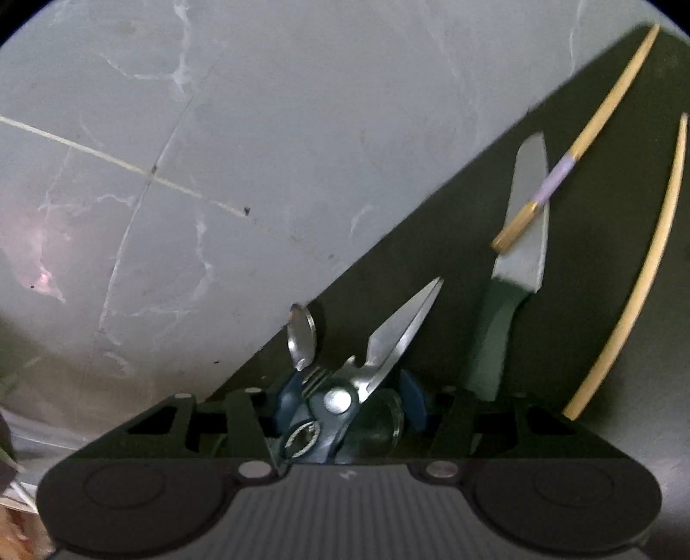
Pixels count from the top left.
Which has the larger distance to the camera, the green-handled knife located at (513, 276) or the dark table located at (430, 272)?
the dark table

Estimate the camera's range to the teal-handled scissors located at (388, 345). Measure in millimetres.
156 millimetres

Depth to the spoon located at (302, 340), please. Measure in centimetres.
21.1 centimetres

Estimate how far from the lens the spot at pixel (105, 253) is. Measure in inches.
5.5 inches

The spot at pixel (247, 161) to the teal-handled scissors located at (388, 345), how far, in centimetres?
10.8 centimetres

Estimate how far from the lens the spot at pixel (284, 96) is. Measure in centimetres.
11.1 centimetres

